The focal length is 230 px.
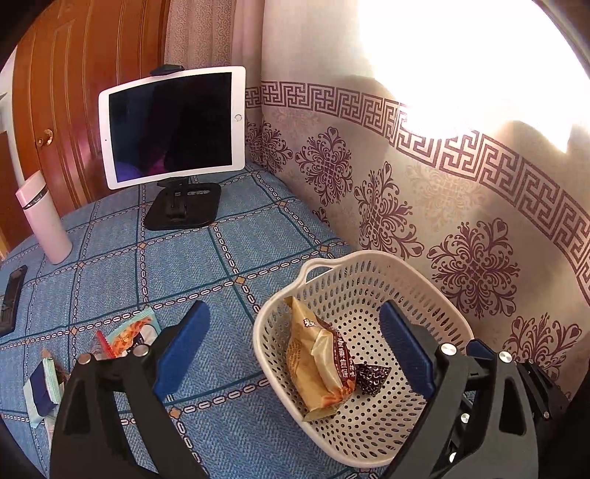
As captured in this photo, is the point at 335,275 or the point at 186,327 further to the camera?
the point at 335,275

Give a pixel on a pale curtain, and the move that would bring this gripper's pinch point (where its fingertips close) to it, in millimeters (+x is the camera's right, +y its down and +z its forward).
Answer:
(424, 206), offset (132, -70, 68)

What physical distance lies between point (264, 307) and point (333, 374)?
2.88 inches

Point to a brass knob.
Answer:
[45,137]

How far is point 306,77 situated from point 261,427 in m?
0.463

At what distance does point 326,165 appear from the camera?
385mm

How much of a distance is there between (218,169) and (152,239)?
0.516 ft

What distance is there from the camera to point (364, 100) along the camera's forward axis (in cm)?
26.2

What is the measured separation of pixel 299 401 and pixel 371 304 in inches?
5.72

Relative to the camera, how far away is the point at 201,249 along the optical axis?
0.312 meters

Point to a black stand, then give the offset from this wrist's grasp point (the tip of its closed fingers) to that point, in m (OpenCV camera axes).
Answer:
(183, 211), offset (-0.182, -0.085, 0.215)

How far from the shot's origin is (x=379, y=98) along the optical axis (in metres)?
0.232

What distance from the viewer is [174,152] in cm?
28.9

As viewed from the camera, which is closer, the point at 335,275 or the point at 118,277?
the point at 335,275

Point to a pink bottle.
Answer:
(42, 217)

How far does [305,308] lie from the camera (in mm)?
174

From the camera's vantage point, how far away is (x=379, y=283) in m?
0.228

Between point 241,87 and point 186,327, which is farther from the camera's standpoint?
point 241,87

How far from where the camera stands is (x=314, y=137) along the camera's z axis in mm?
362

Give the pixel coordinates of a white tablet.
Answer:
[172, 125]

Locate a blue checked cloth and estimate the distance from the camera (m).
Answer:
[236,254], 0.311 m

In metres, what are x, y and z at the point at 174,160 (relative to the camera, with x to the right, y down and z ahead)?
(-0.179, -0.124, 0.296)

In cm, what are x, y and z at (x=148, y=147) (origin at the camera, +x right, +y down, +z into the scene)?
(-21.8, -14.2, 27.1)
